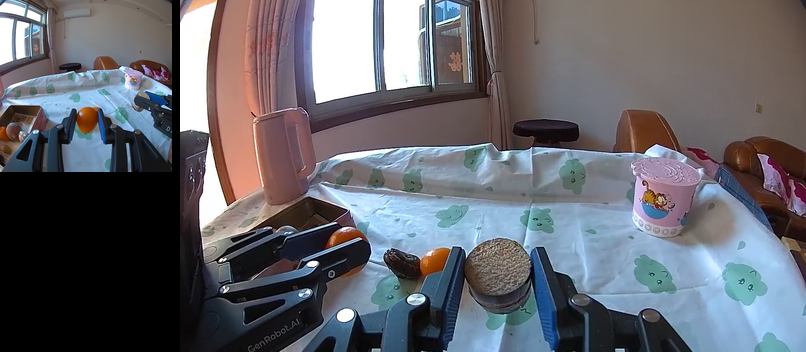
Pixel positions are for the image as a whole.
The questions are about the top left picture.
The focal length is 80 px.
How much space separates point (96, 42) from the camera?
7.156 feet

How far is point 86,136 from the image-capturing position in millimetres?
160

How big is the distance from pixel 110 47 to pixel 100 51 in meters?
0.335

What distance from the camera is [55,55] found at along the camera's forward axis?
233.2 cm

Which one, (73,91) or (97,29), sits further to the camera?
(97,29)

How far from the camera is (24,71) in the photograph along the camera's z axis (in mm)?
1177

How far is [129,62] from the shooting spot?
92.65 inches

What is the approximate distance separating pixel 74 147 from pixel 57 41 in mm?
2690

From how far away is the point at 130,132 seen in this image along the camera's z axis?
66mm

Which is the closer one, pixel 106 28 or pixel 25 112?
pixel 25 112

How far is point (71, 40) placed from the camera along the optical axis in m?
2.172

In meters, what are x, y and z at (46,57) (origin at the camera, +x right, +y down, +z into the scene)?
(-1.099, -0.831, 1.992)

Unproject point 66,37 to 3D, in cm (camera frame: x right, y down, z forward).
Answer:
(-61.4, -152.1, 212.6)

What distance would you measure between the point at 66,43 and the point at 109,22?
150.4 centimetres

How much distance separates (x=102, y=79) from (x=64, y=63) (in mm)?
2273

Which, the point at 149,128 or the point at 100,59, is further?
the point at 100,59

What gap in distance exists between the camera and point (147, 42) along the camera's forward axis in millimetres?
1978
